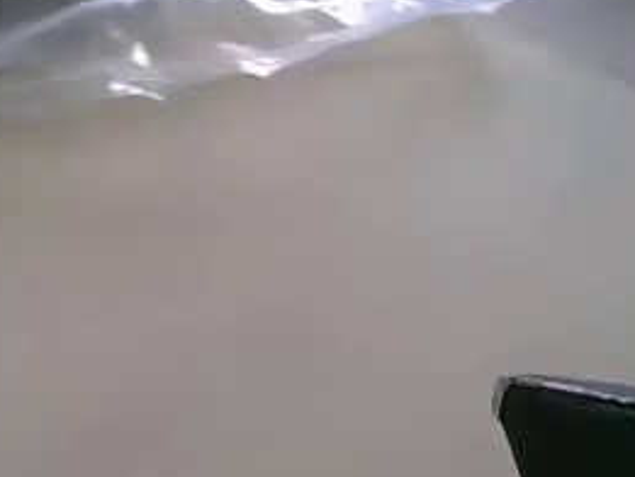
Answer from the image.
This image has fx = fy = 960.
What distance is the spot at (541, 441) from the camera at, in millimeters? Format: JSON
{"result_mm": 97}
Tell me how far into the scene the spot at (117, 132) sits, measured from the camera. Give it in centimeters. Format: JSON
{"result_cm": 26.3}
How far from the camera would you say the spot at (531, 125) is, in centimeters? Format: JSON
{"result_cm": 29.1}
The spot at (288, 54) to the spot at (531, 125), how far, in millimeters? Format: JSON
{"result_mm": 73}
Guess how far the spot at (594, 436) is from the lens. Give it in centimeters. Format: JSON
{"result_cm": 8.7}
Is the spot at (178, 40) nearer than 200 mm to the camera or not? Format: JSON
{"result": false}
